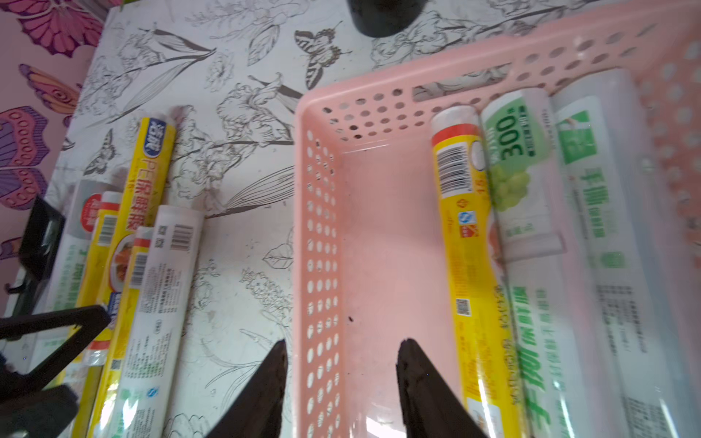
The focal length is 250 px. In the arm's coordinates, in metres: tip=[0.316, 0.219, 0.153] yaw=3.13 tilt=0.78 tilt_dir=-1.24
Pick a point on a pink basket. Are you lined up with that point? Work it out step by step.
Pink basket: pixel (371, 281)
Spot straight below the gripper: (394, 315)
Gap right in the image ≈ -0.020 m
Gap up in the image ≈ 0.028 m
Image right, in the arm's axes = (cos(yaw), sin(yaw)) = (cos(3.13), sin(3.13)) = (-1.000, 0.012)
Image up, in the arm's axes = (-sin(yaw), cos(yaw)) = (-0.012, -1.000)
Move = gap right * image right + gap up * image up = -0.020 * (-1.000, 0.012) + 0.028 * (-0.012, -1.000) = (0.020, -0.028) m
Goal = tip + move = (0.316, 0.219) + (0.020, -0.028) = (0.336, 0.191) m
Length of the move = sqrt(0.020^2 + (-0.028)^2) = 0.034 m
Lined up (within 0.02 m)? 0.034 >= 0.02, so no
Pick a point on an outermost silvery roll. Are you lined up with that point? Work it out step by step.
Outermost silvery roll: pixel (159, 317)
Spot straight below the gripper: (394, 315)
Gap right in the image ≈ -0.247 m
Gap up in the image ≈ -0.008 m
Image right, in the arm's axes = (cos(yaw), sin(yaw)) = (cos(3.13), sin(3.13)) = (-1.000, 0.012)
Image up, in the arm's axes = (-sin(yaw), cos(yaw)) = (-0.012, -1.000)
Move = gap right * image right + gap up * image up = -0.247 * (-1.000, 0.012) + (-0.008) * (-0.012, -1.000) = (0.247, 0.005) m
Goal = tip + move = (0.316, 0.219) + (0.247, 0.005) = (0.563, 0.224) m
Length of the move = sqrt(0.247^2 + 0.005^2) = 0.247 m
Lined up (within 0.02 m)? 0.247 >= 0.02, so no
